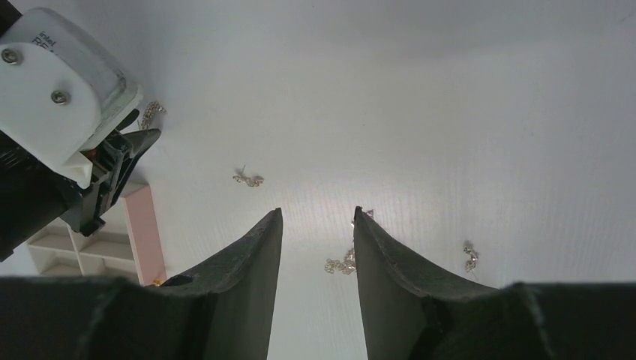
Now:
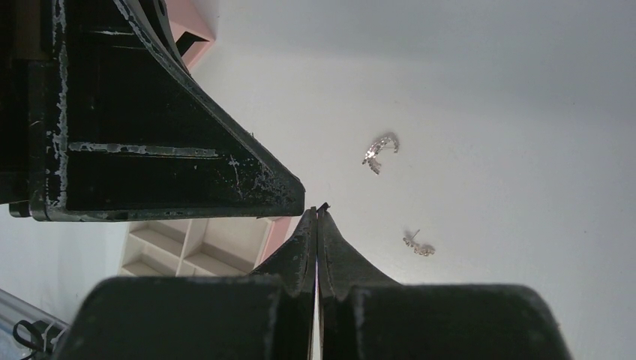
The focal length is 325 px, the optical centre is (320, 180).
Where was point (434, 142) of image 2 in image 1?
[222, 82]
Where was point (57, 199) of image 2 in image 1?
moved
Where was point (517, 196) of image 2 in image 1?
[303, 110]
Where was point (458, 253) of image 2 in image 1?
[281, 175]
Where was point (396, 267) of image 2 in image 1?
[242, 202]
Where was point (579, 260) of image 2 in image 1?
[368, 151]
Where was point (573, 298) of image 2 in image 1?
[374, 184]
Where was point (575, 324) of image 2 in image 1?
[383, 205]
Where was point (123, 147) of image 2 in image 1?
out of view
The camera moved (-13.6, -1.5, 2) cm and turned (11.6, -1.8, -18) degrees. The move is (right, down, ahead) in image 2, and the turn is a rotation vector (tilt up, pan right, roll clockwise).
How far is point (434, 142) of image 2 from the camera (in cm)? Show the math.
In image 1: (222, 82)
Lens distortion: small
Corrected for the turn = (222, 82) rotated by (-11.6, 1.8, 18) degrees = (260, 128)
Parallax in x = 260 − 434 = -174 px
Pixels from centre = 260 − 320 = -60 px
Depth = (focal length × move right − pixels from centre × move ahead) ÷ parallax = (325 × (-13.6) − (-60) × 2) ÷ (-174) = (-4420 − (-120)) ÷ (-174) = -4300 ÷ (-174) = 24.7 cm
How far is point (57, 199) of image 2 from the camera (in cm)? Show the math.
In image 1: it moved, so can't triangulate
Depth ≈ 10.0 cm
